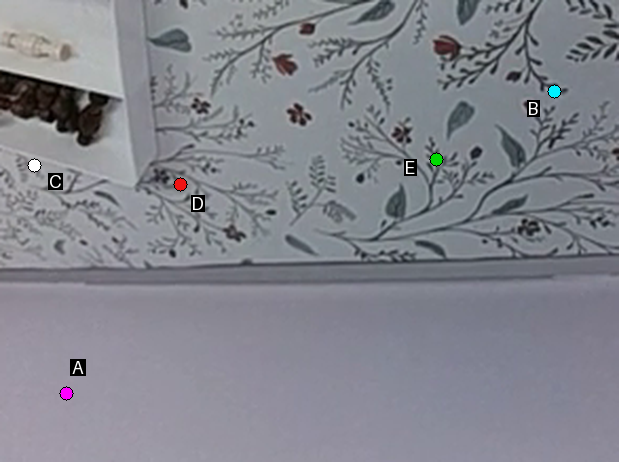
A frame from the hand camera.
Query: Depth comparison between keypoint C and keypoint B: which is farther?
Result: keypoint C
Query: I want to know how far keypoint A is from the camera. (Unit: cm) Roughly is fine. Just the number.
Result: 64
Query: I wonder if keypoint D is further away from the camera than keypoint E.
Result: yes
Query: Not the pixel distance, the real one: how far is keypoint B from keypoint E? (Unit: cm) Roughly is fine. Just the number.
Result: 10
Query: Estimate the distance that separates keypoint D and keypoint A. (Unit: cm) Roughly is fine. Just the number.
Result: 24
